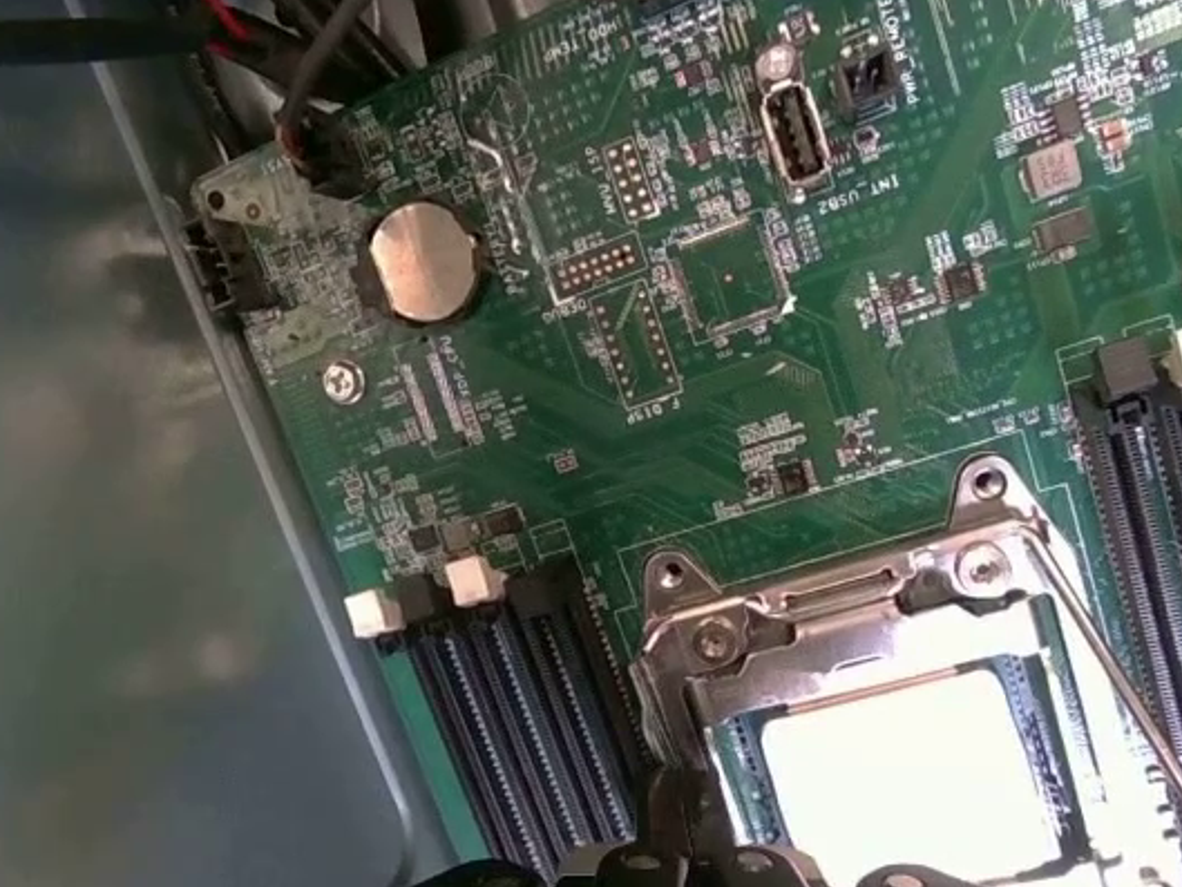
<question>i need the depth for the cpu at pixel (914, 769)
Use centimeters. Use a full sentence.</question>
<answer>From the lens, the cpu at pixel (914, 769) is about 15.3 centimeters away.</answer>
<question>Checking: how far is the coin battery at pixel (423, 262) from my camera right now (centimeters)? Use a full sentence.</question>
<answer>In camera coordinates, the coin battery at pixel (423, 262) has a depth of 15.2 centimeters.</answer>
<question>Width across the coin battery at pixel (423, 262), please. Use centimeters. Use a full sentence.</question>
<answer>Edge to edge, the coin battery at pixel (423, 262) spans 2.0 centimeters.</answer>
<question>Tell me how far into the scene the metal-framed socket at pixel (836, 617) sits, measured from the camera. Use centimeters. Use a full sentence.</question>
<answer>The metal-framed socket at pixel (836, 617) sits 15.1 centimeters from the camera.</answer>
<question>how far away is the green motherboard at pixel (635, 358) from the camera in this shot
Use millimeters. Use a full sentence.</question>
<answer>The green motherboard at pixel (635, 358) appears at a camera distance of 154 millimeters.</answer>
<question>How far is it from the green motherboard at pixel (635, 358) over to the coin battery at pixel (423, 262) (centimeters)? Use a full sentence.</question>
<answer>Between the green motherboard at pixel (635, 358) and the coin battery at pixel (423, 262), the distance is 4.0 centimeters.</answer>
